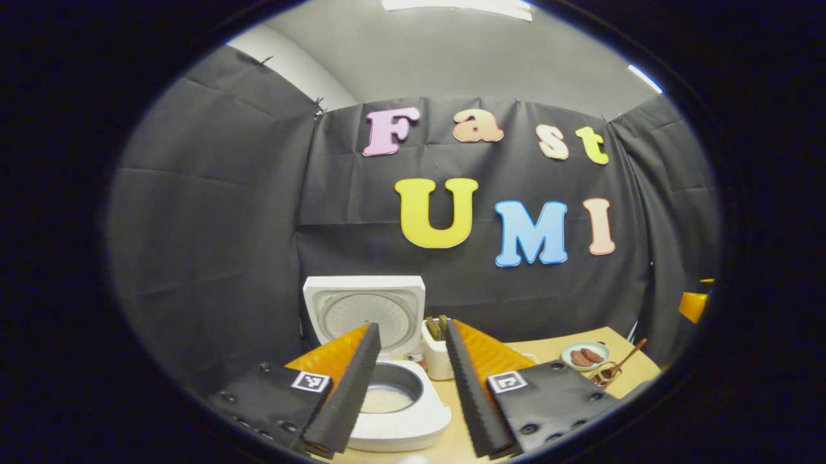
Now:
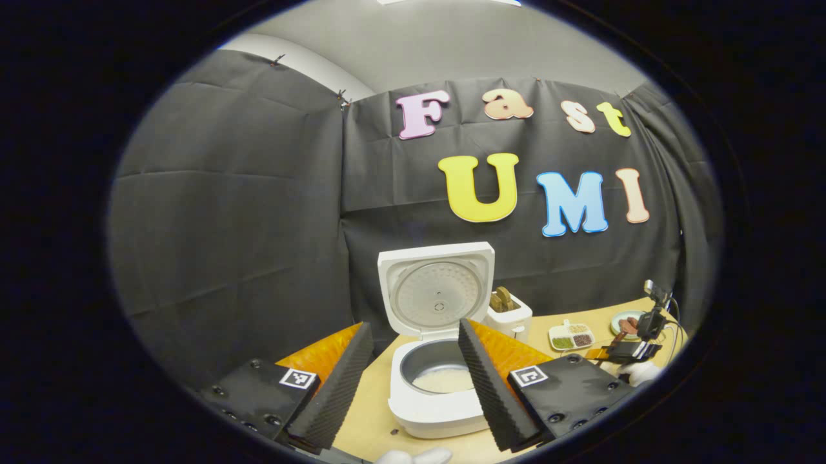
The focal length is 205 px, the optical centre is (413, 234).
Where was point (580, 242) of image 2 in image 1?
[535, 273]
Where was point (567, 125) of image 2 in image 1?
[538, 151]
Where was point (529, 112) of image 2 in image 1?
[499, 135]
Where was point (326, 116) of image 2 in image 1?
[297, 125]
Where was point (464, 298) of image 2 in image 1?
[394, 328]
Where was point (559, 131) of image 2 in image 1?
[529, 157]
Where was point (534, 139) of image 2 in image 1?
[500, 164]
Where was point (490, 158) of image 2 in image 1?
[449, 183]
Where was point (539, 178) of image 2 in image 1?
[498, 206]
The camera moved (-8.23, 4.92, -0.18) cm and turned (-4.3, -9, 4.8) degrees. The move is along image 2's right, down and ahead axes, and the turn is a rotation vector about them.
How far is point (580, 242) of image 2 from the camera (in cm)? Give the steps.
In image 1: (535, 273)
Lens distortion: too large to triangulate
Depth ≈ 74.9 cm
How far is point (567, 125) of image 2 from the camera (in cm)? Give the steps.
In image 1: (538, 151)
Lens distortion: too large to triangulate
Depth ≈ 70.3 cm
